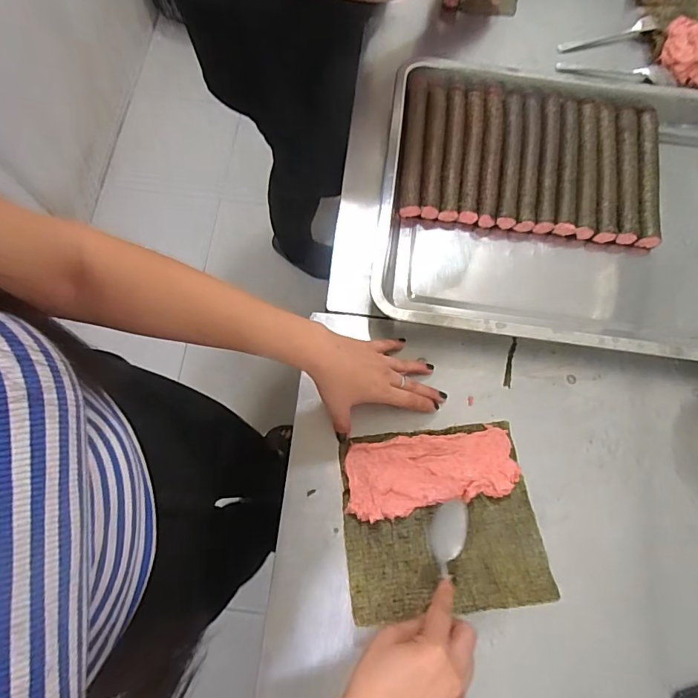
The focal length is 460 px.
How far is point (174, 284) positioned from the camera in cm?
36.9

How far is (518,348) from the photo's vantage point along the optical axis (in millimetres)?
551

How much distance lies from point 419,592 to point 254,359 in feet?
3.027

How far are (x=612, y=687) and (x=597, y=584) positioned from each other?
0.089m

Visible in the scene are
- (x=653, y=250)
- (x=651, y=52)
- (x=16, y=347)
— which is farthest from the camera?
(x=651, y=52)

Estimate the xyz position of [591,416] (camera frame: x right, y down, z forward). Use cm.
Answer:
(27.8, 7.7, 53.0)

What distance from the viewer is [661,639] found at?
1.510 feet

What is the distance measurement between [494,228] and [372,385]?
28.8 cm

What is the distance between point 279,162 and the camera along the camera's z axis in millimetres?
1011

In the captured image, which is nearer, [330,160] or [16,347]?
[16,347]

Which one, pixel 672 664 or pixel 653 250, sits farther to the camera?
pixel 653 250

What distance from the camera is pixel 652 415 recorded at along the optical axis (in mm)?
533

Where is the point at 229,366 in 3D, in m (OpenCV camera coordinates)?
(-0.334, 0.049, 1.289)

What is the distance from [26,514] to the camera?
17.7 cm

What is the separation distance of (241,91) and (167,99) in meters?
0.982

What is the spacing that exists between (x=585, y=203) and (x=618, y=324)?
0.158 meters

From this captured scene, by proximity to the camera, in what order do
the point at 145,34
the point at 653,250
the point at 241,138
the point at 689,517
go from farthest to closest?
the point at 145,34, the point at 241,138, the point at 653,250, the point at 689,517

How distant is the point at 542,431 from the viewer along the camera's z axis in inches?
20.58

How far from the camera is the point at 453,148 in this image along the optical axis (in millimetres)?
609

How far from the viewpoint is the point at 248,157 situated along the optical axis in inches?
58.20

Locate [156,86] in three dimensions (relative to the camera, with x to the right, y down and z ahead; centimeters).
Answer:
(-67.4, -91.8, 161.8)

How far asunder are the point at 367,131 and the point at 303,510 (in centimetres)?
49.5

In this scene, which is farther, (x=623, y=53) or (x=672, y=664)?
(x=623, y=53)
